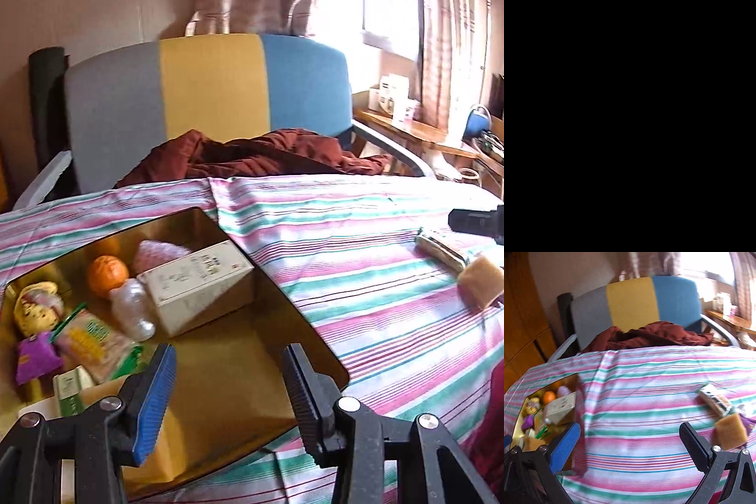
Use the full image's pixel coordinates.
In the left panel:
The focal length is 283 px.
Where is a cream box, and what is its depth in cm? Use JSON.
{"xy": [201, 282], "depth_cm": 25.5}
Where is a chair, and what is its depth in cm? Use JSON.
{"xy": [211, 92], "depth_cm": 84.7}
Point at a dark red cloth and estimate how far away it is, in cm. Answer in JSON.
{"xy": [258, 152], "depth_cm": 62.1}
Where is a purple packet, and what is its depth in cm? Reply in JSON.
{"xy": [36, 360], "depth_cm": 21.9}
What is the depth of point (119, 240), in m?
0.33
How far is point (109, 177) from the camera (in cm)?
95.5
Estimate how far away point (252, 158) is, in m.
0.61
